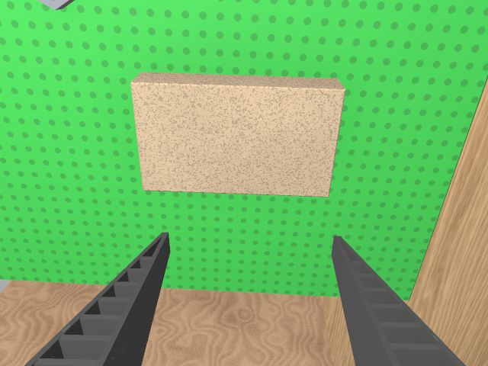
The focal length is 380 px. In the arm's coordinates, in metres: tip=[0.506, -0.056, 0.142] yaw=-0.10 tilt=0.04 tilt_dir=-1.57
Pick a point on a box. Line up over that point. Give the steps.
Box: pixel (237, 132)
Spot straight below the gripper: (251, 147)
Offset right in the image: about -0.008 m
Offset up in the image: about 0.009 m
Image right, in the arm's axes = (cos(yaw), sin(yaw)) = (cos(-0.10), sin(-0.10)) = (0.995, -0.100)
Image up, in the arm's axes = (-sin(yaw), cos(yaw)) = (0.100, 0.995)
Move = offset right * image right + offset up * image up = -0.008 * (0.995, -0.100) + 0.009 * (0.100, 0.995) = (-0.007, 0.010) m
New position = tip + move = (0.506, -0.056) + (-0.007, 0.010) = (0.499, -0.046) m
Length of the move = sqrt((-0.007)^2 + 0.010^2) = 0.012 m
Lined up already (within 0.02 m)? 0.012 < 0.02, so yes
